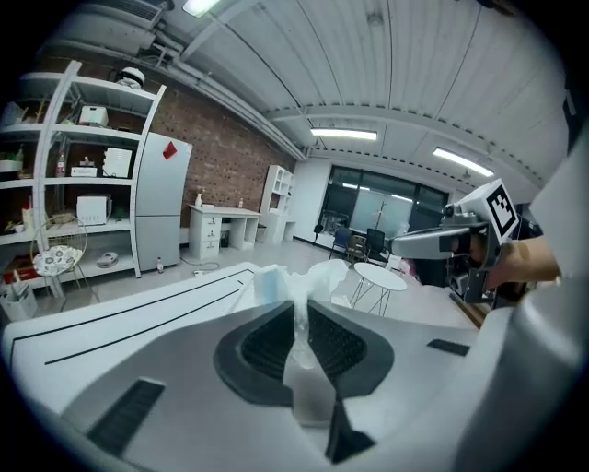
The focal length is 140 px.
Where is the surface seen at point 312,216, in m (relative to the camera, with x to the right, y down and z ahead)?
(0.435, -0.560, 4.228)

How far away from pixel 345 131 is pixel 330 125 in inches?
29.09

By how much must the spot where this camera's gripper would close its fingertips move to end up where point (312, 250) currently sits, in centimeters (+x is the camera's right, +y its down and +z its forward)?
(38.3, 38.8, 369.2)

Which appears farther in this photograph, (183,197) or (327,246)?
(327,246)

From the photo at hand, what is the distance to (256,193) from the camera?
3.218m

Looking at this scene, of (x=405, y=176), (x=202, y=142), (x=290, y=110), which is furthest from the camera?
(x=405, y=176)

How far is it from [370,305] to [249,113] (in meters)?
3.680

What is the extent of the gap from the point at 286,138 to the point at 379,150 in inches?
90.82

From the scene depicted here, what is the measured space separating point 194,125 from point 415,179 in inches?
198.69

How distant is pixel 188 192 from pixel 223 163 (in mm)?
828

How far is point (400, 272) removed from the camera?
285.5 cm

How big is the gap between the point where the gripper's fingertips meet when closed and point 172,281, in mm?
1866

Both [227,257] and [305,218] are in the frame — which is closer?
[227,257]

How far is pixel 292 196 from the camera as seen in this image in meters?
4.410

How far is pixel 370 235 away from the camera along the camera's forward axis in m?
3.108

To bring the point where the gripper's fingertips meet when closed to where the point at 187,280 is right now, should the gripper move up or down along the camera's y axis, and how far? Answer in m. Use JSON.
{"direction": "down", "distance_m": 0.089}

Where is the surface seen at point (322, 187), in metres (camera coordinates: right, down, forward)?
(0.732, -1.413, 4.038)

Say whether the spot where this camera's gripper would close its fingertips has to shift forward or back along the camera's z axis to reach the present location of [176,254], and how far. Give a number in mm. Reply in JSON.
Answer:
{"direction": "forward", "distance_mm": 1319}

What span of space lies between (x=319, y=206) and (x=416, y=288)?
3.355 m

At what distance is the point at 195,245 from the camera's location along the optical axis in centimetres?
187.9

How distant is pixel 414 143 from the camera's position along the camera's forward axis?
2.003 metres

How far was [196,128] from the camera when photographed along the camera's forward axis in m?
1.549

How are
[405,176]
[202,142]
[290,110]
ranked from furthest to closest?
[405,176]
[290,110]
[202,142]

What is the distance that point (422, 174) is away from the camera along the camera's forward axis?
276.3cm

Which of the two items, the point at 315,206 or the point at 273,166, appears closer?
the point at 273,166

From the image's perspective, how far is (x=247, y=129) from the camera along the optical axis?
2349 mm

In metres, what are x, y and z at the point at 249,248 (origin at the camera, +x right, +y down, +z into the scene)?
(-1.018, 0.296, 2.817)
